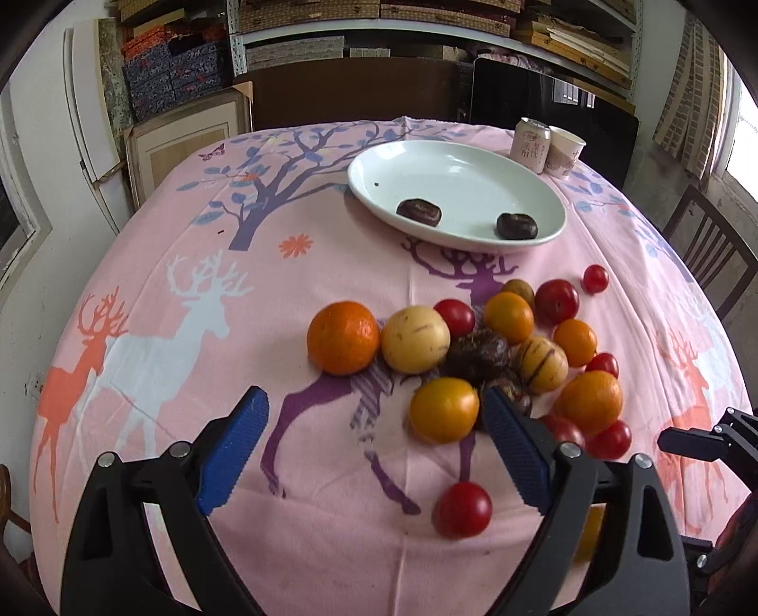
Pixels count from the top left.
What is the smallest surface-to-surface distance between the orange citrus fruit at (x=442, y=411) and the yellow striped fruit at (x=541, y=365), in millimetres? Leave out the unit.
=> 40
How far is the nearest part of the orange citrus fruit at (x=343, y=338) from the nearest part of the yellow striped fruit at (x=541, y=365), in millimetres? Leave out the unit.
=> 86
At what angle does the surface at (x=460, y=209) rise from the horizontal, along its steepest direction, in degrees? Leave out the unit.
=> 2
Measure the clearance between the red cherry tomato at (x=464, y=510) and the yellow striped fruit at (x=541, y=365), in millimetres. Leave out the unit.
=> 69
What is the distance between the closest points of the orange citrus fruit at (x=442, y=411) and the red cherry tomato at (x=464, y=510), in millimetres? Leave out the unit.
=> 23
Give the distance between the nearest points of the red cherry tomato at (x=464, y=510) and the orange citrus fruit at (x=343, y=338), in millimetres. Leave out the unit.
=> 83
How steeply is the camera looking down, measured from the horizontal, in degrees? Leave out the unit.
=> 52
